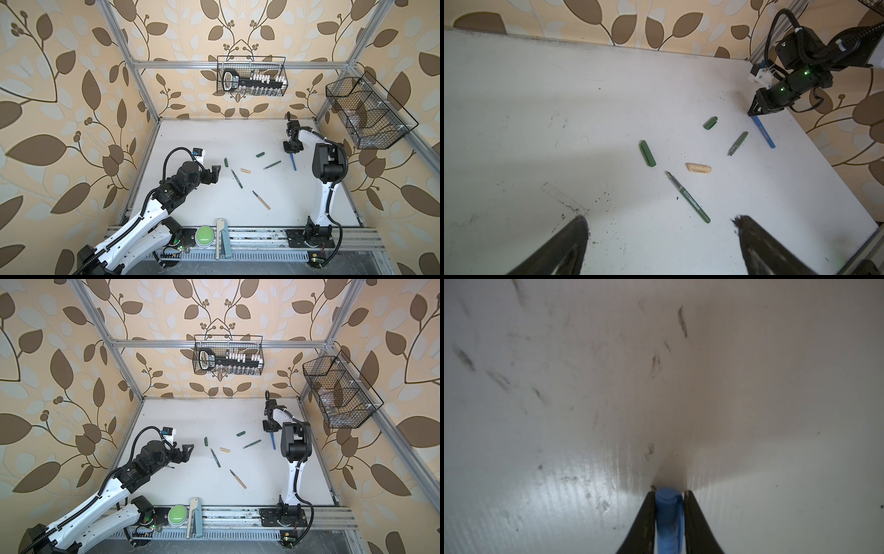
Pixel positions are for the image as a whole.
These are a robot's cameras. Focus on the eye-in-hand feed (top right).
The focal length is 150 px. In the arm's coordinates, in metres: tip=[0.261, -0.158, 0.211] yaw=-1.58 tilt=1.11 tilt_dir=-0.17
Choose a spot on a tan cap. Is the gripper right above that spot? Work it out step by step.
Tan cap: at (698, 167)
Spot straight below the gripper: (624, 243)
Error right in the image ≈ 0.148 m
Error up in the image ≈ 0.137 m
Image right, in the arm's axes = (cos(yaw), sin(yaw)) = (cos(-1.58), sin(-1.58)) = (-0.009, -1.000)
Image up, in the arm's axes = (-sin(yaw), cos(yaw)) = (1.000, -0.009)
Move = error right × image right + error up × image up = 0.148 × (-0.009, -1.000) + 0.137 × (1.000, -0.009) = (0.136, -0.149) m
Goal = tip + move = (0.261, -0.158) + (0.136, -0.149) = (0.397, -0.307) m
Distance to move = √(0.136² + (-0.149)²) = 0.202 m
Lined up (within 0.02 m)? 0.202 ≥ 0.02, so no
